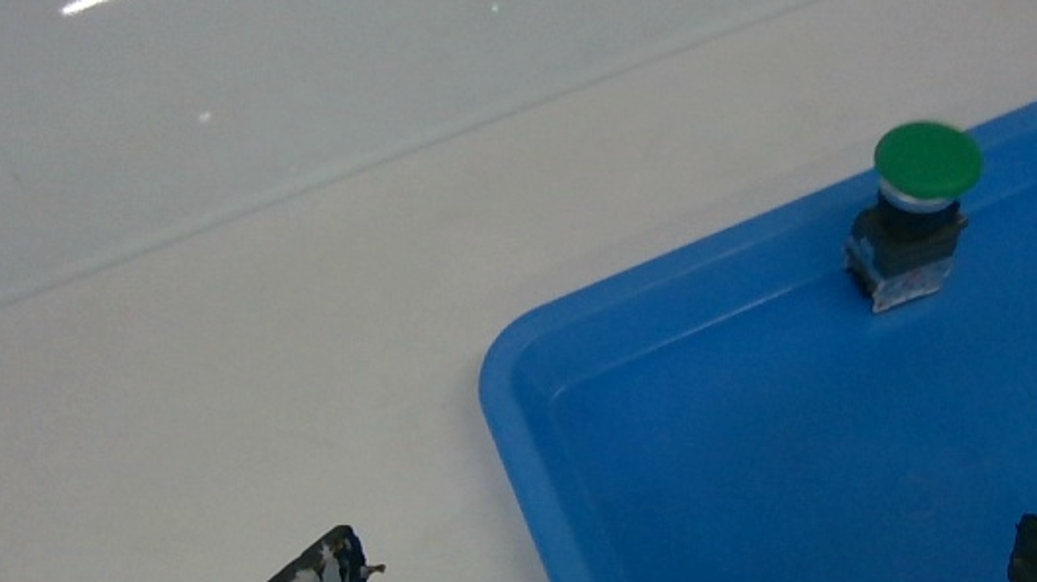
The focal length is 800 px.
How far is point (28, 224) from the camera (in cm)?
39.9
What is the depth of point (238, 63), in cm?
39.3
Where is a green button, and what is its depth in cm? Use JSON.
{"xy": [928, 157], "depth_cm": 28.0}
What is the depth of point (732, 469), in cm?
30.8
